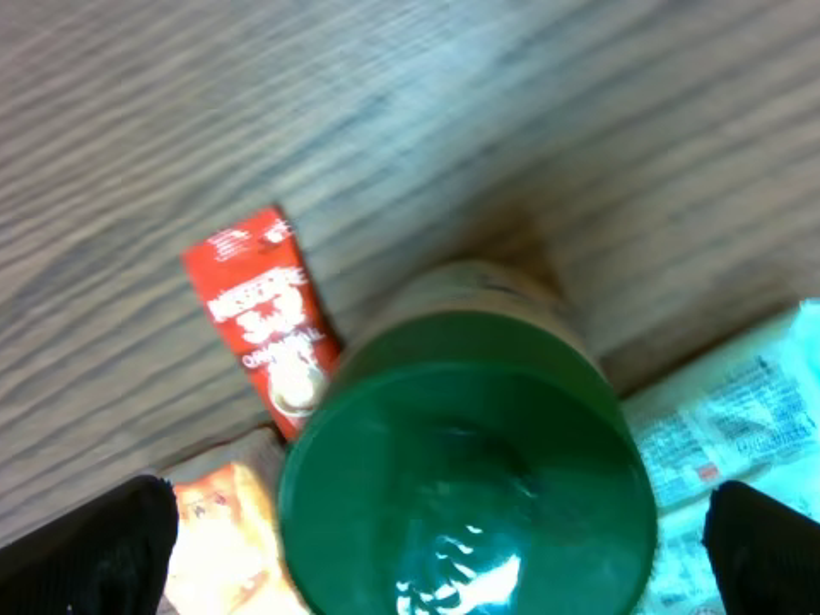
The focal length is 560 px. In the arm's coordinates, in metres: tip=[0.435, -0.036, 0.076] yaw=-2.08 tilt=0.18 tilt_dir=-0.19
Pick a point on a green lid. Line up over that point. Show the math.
Green lid: at (467, 501)
Going straight down, the gripper lands at: (443, 508)
Gap right in the picture ~ 0.004 m
Gap up in the picture ~ 0.006 m
Picture right, in the arm's axes = (cos(yaw), sin(yaw)) = (cos(-2.08), sin(-2.08)) = (-0.487, -0.873)
Picture up, in the arm's axes = (-sin(yaw), cos(yaw)) = (0.873, -0.487)
Move = gap right * picture right + gap up * picture up = 0.004 * (-0.487, -0.873) + 0.006 * (0.873, -0.487) = (0.003, -0.006) m
New position = tip + move = (0.435, -0.036) + (0.003, -0.006) = (0.438, -0.042) m
Length of the move = sqrt(0.003**2 + (-0.006)**2) = 0.007 m
Lined up to begin with (within 0.02 m)? 0.007 < 0.02, so yes
